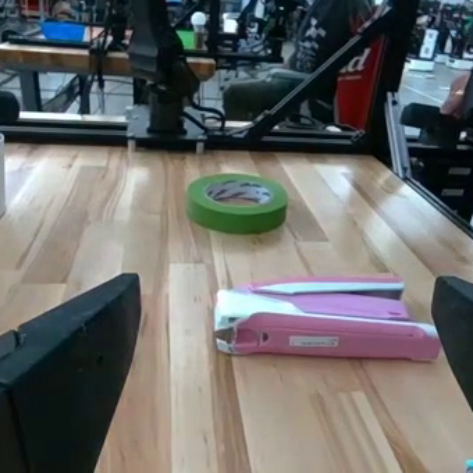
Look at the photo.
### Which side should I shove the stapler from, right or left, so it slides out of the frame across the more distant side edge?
right

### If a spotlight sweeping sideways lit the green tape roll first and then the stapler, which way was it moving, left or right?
right

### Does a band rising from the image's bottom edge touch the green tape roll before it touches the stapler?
no

